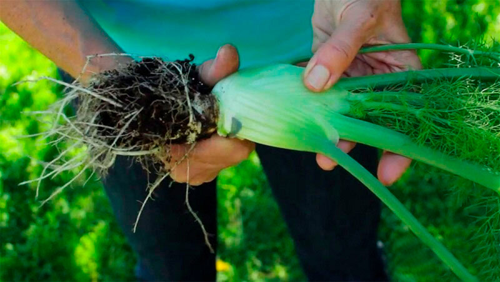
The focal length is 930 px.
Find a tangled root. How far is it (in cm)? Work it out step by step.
Pixel: (132, 118)
Endpoints: (25, 182), (210, 94)
Span in pixels = sqrt((210 - 25)^2 + (182 - 94)^2) = 205 px
Actual span ≈ 14.5 cm
Depth = focal length * actual span / span in pixels = 930 * 14.5 / 205 = 65.8 cm
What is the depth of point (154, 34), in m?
0.740
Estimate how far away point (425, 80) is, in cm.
67.1
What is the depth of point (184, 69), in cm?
67.6
